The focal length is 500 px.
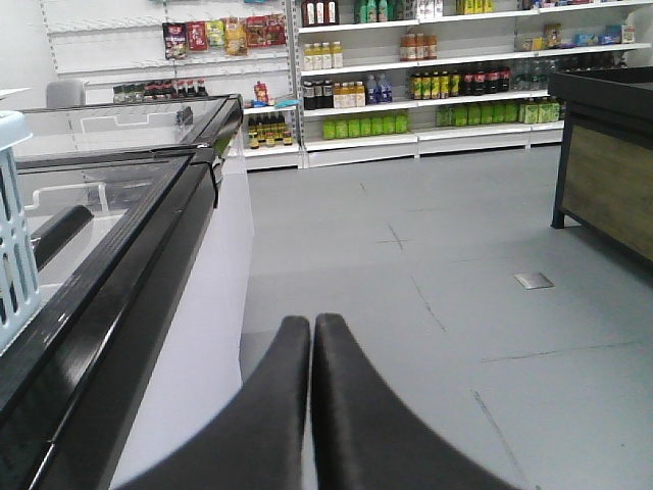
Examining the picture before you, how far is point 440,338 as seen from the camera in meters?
1.762

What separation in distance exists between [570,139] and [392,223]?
960mm

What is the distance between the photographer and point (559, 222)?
8.389ft

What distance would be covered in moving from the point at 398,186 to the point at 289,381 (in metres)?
3.401

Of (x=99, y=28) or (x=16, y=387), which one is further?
(x=99, y=28)

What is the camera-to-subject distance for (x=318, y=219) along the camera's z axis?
291.9 centimetres

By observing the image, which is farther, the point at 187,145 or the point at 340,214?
the point at 340,214

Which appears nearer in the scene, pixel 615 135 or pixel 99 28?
pixel 615 135

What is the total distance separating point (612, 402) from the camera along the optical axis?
1443mm

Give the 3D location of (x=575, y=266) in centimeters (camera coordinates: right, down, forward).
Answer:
(112.1, 19.2, 217.9)

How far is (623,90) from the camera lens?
1.865m

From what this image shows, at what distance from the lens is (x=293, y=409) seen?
7.4cm

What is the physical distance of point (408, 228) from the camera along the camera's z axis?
2.724 meters

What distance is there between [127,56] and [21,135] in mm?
4103

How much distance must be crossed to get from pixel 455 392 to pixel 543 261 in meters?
0.996

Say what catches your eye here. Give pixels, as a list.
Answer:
- basket (14, 224)

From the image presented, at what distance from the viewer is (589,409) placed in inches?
56.11

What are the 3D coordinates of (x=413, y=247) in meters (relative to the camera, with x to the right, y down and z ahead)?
(0.488, 0.124, 2.476)
